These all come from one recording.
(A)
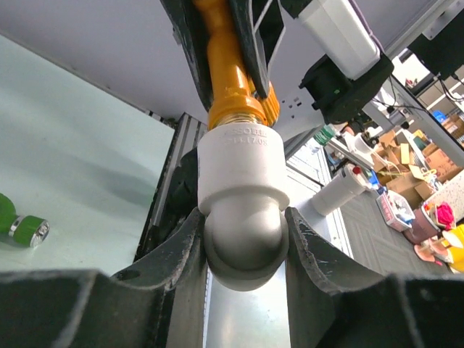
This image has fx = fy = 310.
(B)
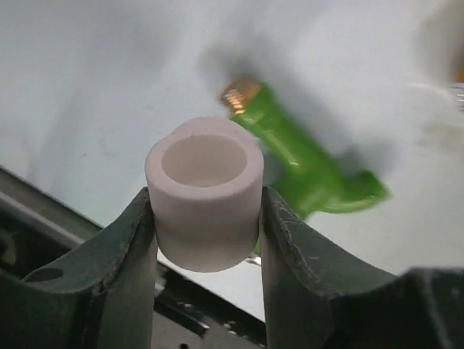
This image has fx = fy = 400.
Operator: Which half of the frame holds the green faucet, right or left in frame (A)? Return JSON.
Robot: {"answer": "left"}
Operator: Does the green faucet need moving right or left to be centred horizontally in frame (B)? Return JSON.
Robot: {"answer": "left"}
